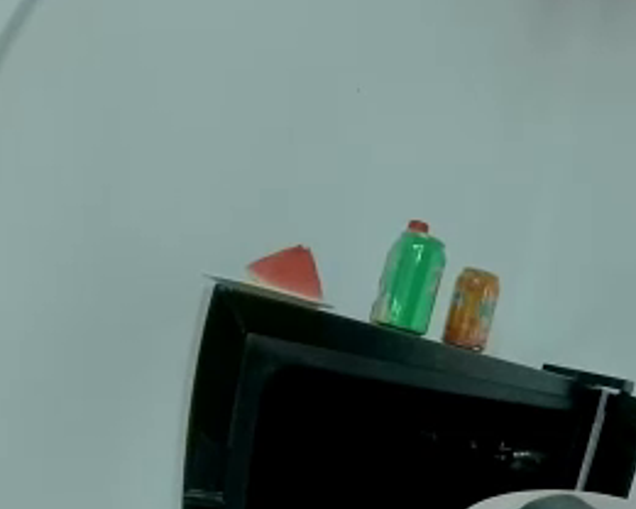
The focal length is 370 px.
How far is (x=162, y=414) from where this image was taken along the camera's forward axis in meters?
0.451

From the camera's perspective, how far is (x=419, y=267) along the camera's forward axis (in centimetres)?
40.2

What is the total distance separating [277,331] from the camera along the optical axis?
206 mm

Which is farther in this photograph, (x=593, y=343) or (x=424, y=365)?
(x=593, y=343)

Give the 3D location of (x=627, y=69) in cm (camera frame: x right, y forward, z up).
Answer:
(69.8, 73.6, 54.7)

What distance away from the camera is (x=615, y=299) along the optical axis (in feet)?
1.864

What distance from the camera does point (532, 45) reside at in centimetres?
84.0

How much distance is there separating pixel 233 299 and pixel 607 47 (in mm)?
1152

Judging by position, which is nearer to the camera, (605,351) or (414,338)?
(414,338)

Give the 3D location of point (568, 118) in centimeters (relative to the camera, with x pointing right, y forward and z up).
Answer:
(57.8, 81.4, 39.0)

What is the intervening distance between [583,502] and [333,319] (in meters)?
0.189

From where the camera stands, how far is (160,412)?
45.0 centimetres

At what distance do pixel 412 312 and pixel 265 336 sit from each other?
0.765 ft

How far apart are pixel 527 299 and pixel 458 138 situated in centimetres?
37.3

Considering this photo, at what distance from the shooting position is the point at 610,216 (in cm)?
64.0

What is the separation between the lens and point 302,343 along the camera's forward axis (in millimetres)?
209

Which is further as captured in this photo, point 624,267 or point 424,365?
point 624,267

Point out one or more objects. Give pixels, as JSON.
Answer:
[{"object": "fridge", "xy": [370, 466]}]
